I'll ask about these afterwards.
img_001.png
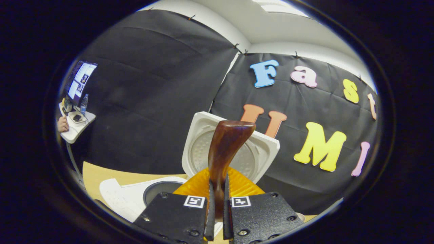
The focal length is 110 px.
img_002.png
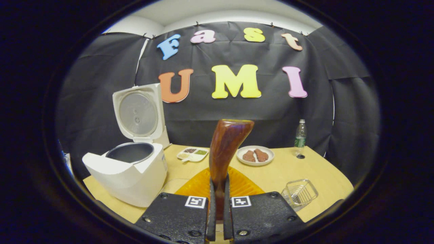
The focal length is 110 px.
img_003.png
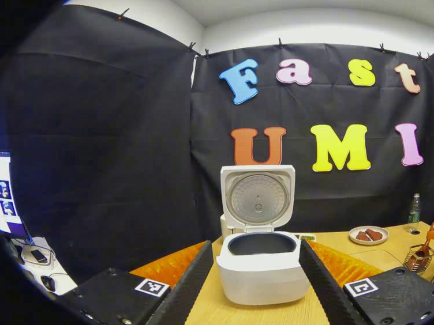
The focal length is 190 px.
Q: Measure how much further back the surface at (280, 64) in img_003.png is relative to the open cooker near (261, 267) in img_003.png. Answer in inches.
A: about 26.8 inches
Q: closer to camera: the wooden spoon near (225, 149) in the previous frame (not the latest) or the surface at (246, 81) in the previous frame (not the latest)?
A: the wooden spoon near (225, 149) in the previous frame (not the latest)
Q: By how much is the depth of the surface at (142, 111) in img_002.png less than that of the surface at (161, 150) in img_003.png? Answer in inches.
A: 25.1 inches
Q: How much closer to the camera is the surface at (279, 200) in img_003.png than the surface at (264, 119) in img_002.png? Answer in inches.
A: 6.3 inches
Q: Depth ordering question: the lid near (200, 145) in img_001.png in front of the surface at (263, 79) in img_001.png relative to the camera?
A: yes
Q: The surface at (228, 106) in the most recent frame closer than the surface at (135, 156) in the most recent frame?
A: no
